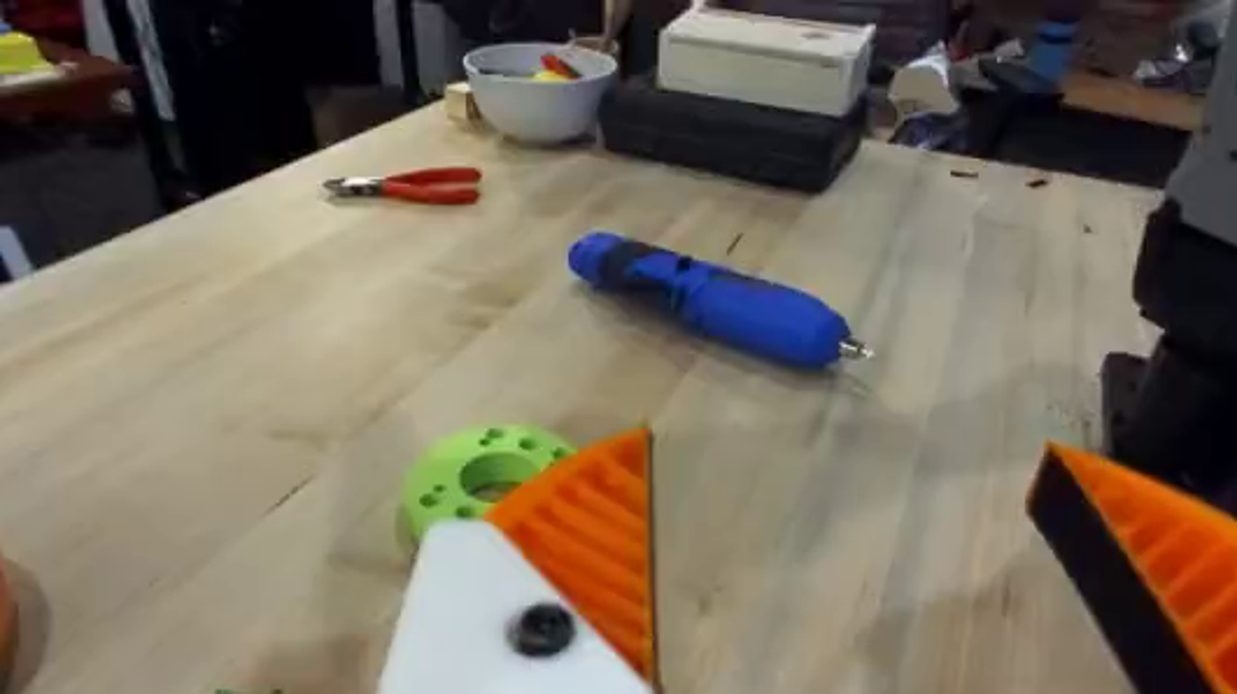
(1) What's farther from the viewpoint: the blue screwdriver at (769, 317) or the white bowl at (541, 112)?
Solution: The white bowl
